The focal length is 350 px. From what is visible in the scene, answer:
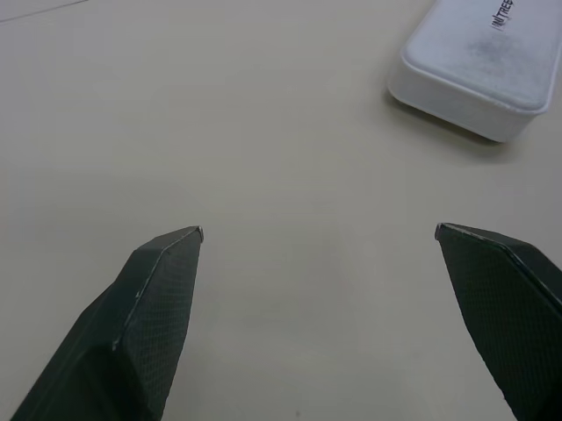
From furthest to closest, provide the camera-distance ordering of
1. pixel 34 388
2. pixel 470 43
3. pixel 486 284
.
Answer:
pixel 470 43 → pixel 486 284 → pixel 34 388

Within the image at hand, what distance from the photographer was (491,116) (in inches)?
7.02

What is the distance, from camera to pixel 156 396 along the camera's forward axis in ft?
0.212

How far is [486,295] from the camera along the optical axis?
7.7 centimetres

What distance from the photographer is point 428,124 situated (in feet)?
0.658

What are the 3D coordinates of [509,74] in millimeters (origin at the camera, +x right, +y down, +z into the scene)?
(120, -73, 178)

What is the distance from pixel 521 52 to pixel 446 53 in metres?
0.044

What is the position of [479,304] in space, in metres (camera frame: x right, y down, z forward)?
(0.046, 0.021, 0.080)

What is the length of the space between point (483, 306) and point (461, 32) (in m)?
0.178

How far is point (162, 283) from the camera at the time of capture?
2.76 inches

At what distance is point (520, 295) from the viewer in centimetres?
6.6

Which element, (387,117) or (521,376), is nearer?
(521,376)

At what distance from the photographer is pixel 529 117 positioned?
17.1 centimetres

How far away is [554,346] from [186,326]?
2.99 inches

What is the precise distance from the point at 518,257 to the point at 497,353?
22 mm

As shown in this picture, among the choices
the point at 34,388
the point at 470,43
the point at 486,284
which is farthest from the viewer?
the point at 470,43

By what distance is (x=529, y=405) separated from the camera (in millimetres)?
64

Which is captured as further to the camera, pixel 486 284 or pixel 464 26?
pixel 464 26

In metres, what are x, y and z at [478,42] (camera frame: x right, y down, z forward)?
(0.110, -0.095, 0.189)

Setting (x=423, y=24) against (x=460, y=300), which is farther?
(x=423, y=24)

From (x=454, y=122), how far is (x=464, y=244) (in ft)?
0.427

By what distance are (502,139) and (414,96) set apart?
0.053m

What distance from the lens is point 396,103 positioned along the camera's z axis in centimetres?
20.6
